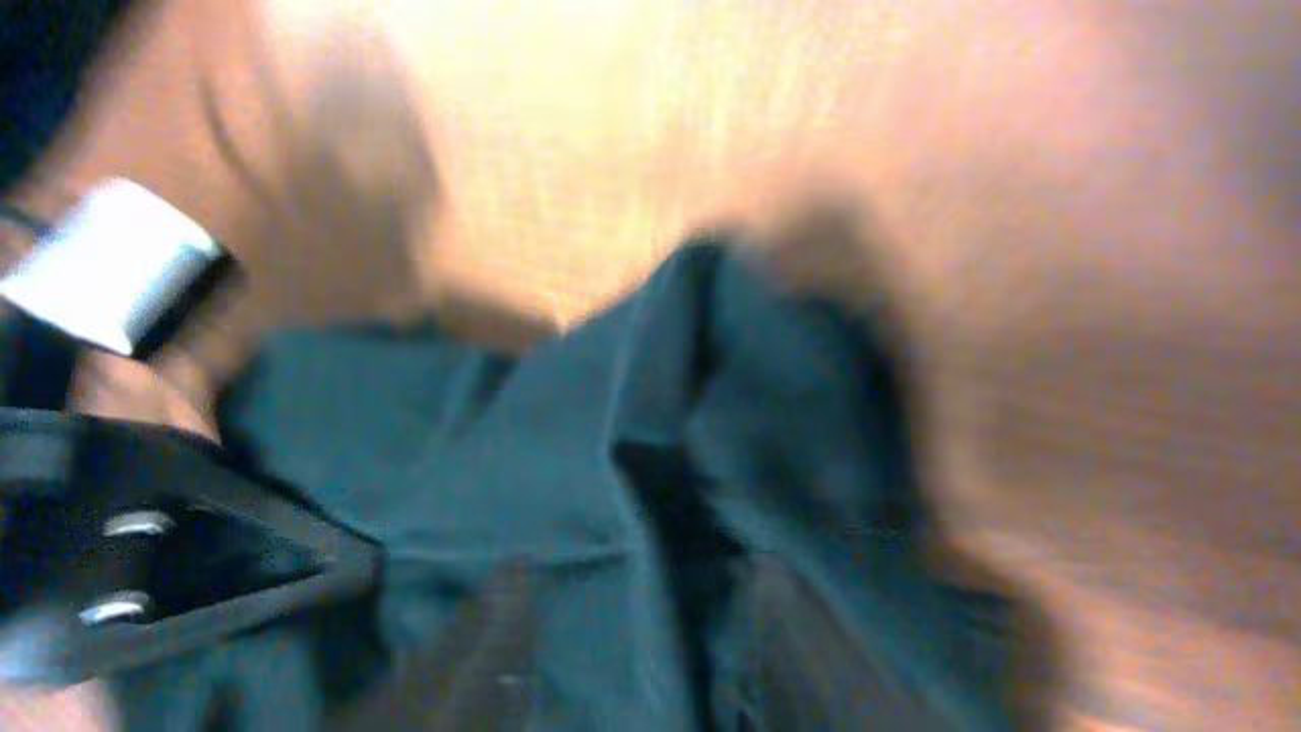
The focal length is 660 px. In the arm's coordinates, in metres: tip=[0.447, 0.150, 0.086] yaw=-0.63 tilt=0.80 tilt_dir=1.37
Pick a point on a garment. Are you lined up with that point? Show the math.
Garment: at (631, 495)
Where the gripper would land, going straight down: (783, 582)
Offset right in the image: about -0.036 m
Offset up in the image: about 0.023 m
Image right, in the arm's axes = (cos(yaw), sin(yaw)) = (cos(-0.63), sin(-0.63)) = (0.808, -0.589)
Image up, in the arm's axes = (-sin(yaw), cos(yaw)) = (0.589, 0.808)
Move = offset right * image right + offset up * image up = -0.036 * (0.808, -0.589) + 0.023 * (0.589, 0.808) = (-0.016, 0.040) m
Goal = tip + move = (0.447, 0.150) + (-0.016, 0.040) = (0.431, 0.190) m
Length of the move = sqrt((-0.016)^2 + 0.040^2) = 0.043 m
Lined up (within 0.02 m)? 0.043 >= 0.02, so no
